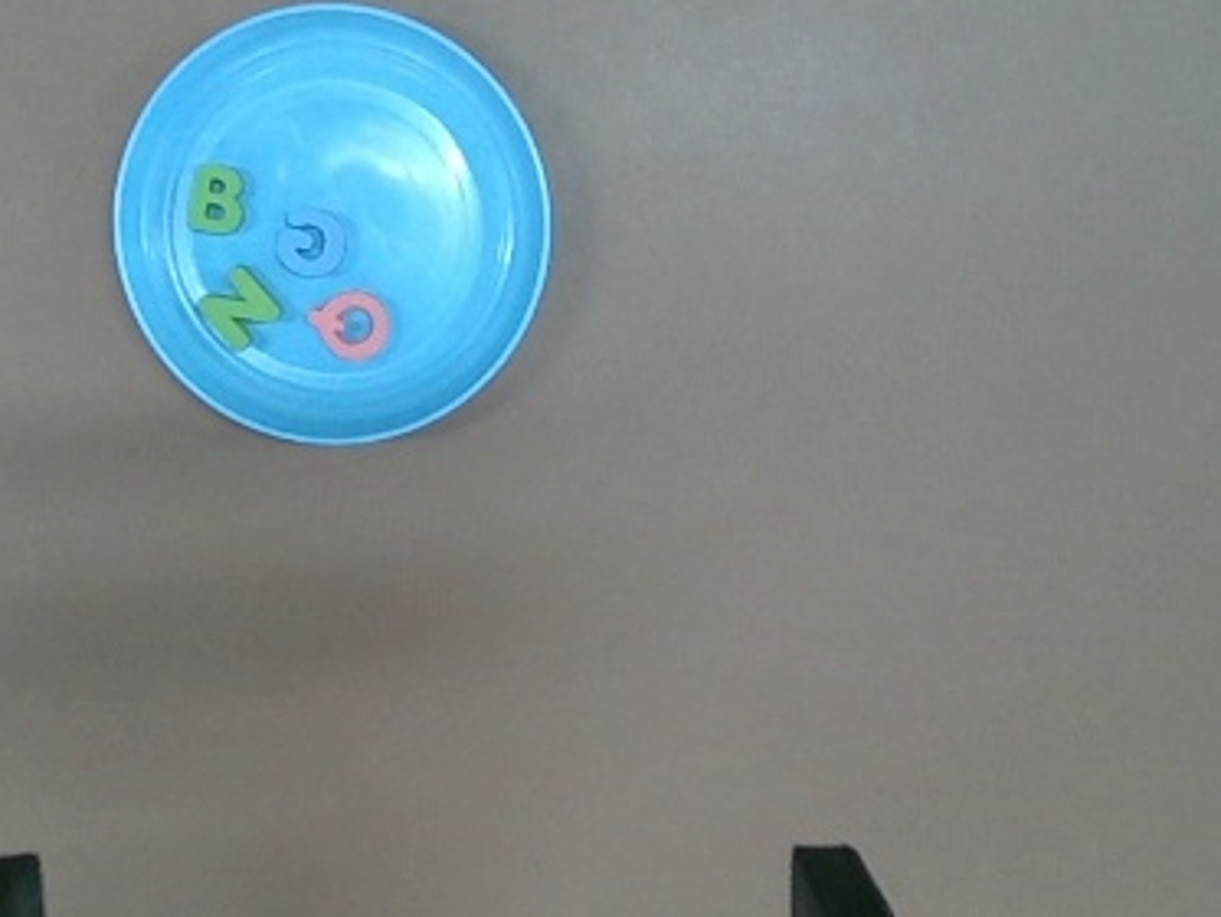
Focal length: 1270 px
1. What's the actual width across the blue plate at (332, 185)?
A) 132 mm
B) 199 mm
B) 199 mm
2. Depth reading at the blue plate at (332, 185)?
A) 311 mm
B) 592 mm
B) 592 mm
